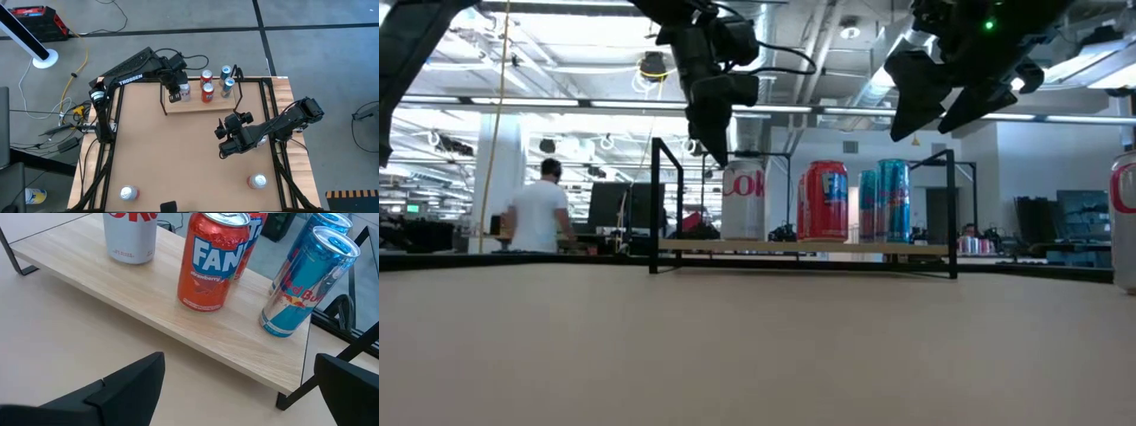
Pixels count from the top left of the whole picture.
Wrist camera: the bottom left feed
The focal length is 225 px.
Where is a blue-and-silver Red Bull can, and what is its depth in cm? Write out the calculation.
Pixel: (306, 281)
Edges: (262, 326), (341, 233)
Apparent span = sqrt((341 - 262)^2 + (326 - 233)^2) = 122 px
Actual span ≈ 13.9 cm
Distance from the camera = focal length * actual span / apparent span = 225 * 13.9 / 122 = 25.6 cm
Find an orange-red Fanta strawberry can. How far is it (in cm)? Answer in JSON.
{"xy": [209, 257], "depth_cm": 22.2}
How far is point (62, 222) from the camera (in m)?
0.41
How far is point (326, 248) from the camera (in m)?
0.21
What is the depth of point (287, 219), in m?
2.13
